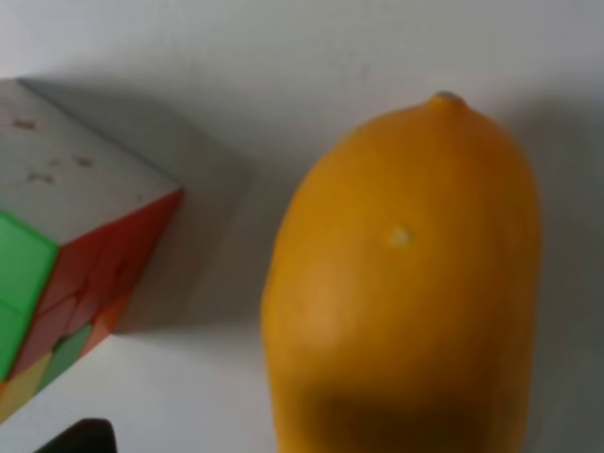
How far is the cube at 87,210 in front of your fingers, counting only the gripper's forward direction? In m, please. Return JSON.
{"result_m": 0.045}
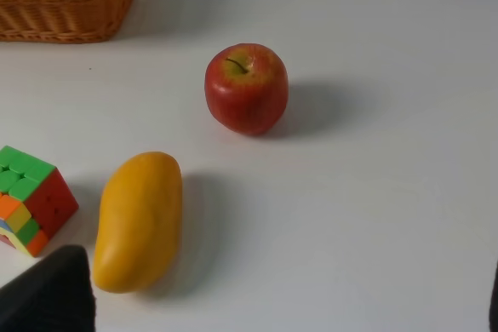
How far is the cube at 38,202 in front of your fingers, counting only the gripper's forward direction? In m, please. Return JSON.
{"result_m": 0.255}
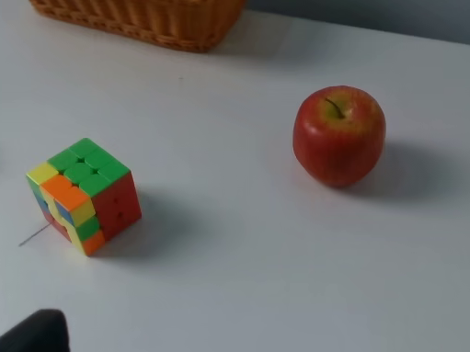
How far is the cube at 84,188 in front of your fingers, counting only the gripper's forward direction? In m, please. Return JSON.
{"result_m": 0.281}
